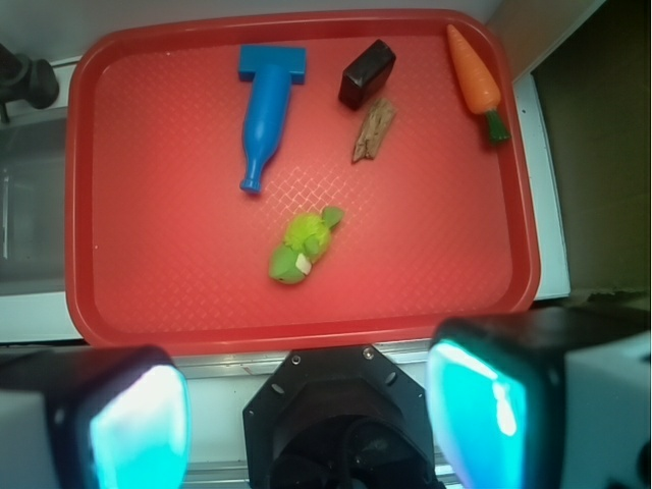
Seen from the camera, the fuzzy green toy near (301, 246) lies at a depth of 26.2 cm.
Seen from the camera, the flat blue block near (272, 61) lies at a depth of 29.4 cm.
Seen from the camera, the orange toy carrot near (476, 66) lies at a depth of 29.0 cm.
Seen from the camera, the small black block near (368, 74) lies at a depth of 26.5 cm.
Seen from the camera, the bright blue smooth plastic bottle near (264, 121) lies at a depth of 27.9 cm.
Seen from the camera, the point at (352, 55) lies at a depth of 30.7 cm.
